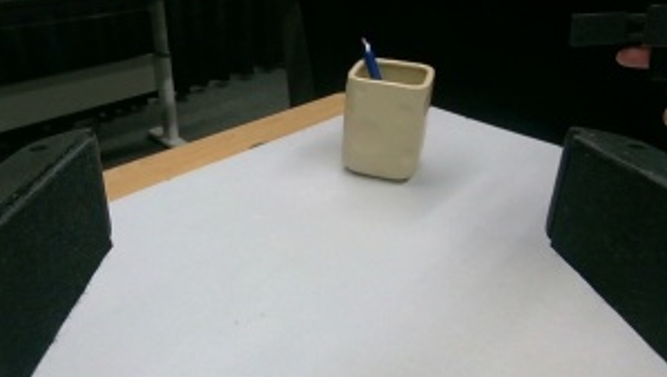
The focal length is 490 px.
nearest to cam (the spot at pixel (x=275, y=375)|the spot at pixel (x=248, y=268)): The spot at pixel (x=275, y=375)
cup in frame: Yes
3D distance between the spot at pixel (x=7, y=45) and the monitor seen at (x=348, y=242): Monitor not visible
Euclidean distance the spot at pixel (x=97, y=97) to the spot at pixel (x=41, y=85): 19.2 cm
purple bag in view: No
